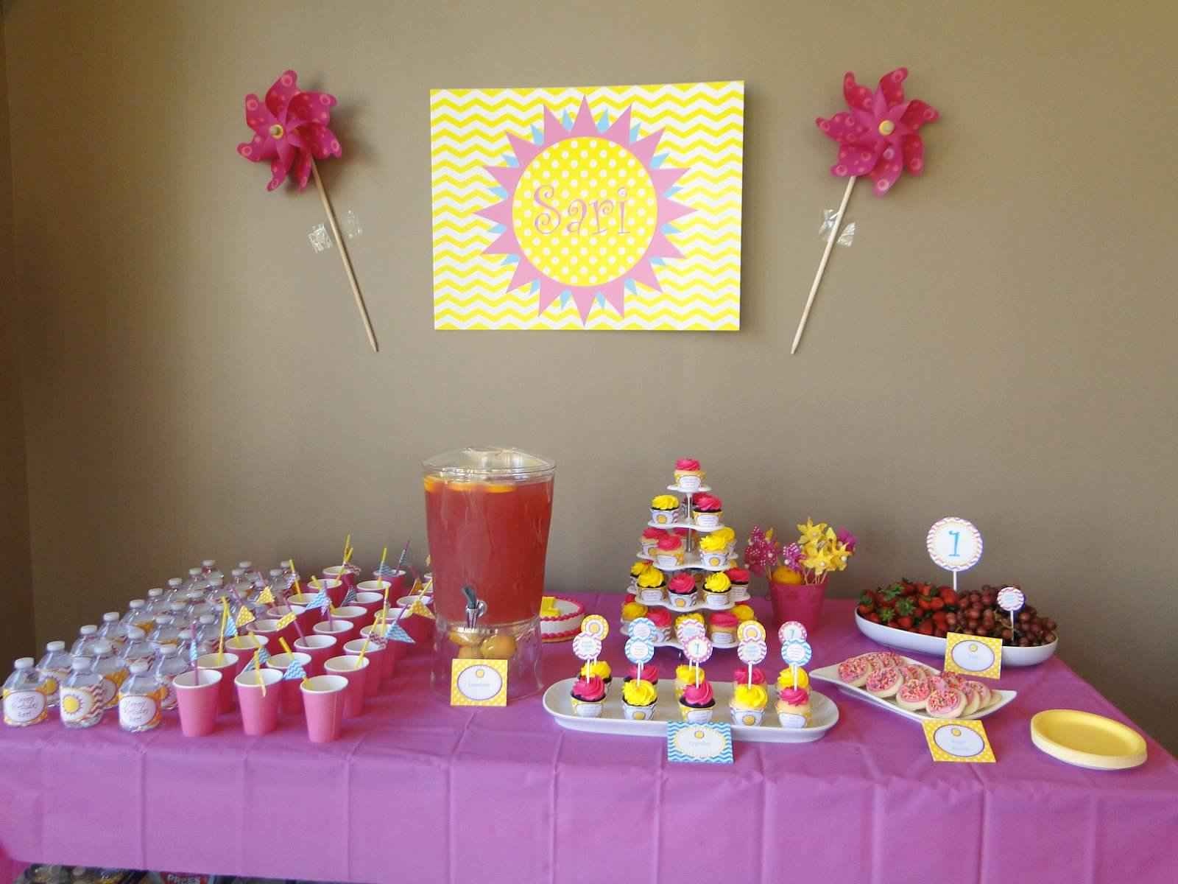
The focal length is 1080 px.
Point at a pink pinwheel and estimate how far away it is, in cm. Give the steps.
Location: (869, 150)
Edge pixels: (789, 351), (905, 68)
Size in the image = sqrt((905 - 789)**2 + (351 - 68)**2) = 306 px
Physical size ~ 56.7 cm
Distance = focal length * physical size / size in the image = 1080 * 56.7 / 306 = 200.1 cm
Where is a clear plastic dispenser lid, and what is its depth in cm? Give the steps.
Location: (488, 465)
Edge pixels: (422, 465), (555, 465)
Size in the image = 555 - 422 = 133 px
Physical size ~ 22.4 cm
Distance = focal length * physical size / size in the image = 1080 * 22.4 / 133 = 181.9 cm
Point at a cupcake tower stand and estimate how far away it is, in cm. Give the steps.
Location: (688, 560)
Edge pixels: (681, 650), (688, 487)
Size in the image = sqrt((688 - 681)**2 + (650 - 487)**2) = 163 px
Physical size ~ 26.8 cm
Distance = focal length * physical size / size in the image = 1080 * 26.8 / 163 = 177.6 cm
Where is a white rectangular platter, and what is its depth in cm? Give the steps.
Location: (671, 712)
Edge pixels: (545, 707), (836, 722)
Size in the image = sqrt((836 - 545)**2 + (722 - 707)**2) = 291 px
Physical size ~ 41.3 cm
Distance = focal length * physical size / size in the image = 1080 * 41.3 / 291 = 153.3 cm
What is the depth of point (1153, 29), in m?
1.999
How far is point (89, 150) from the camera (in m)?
2.177
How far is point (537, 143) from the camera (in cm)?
210.0
